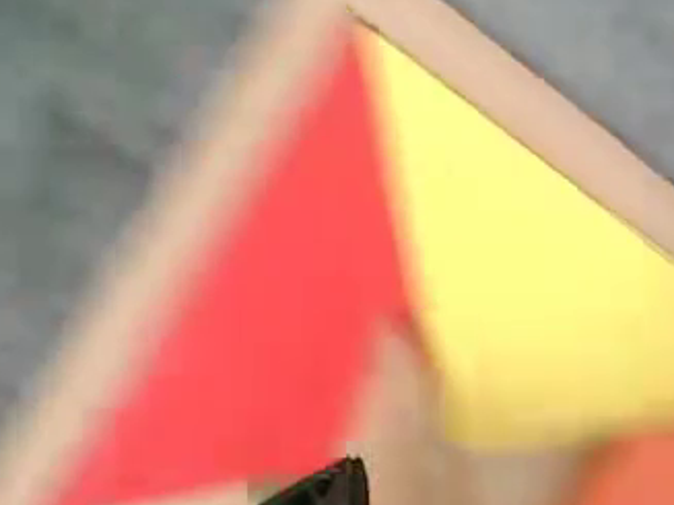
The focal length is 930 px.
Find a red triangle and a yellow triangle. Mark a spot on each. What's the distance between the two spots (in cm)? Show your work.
Red triangle: at (244, 392), depth ~ 15.2 cm
Yellow triangle: at (565, 330), depth ~ 15.8 cm
Offset across the image ~ 5.5 cm
Depth offset = 15.8 - 15.2 = 0.6 cm
Total distance = sqrt(offset across the image**2 + depth offset**2) = sqrt(5.5**2 + 0.6**2) = 5.5 cm
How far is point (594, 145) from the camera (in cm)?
15.5
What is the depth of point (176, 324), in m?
0.15
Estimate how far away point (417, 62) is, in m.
0.15
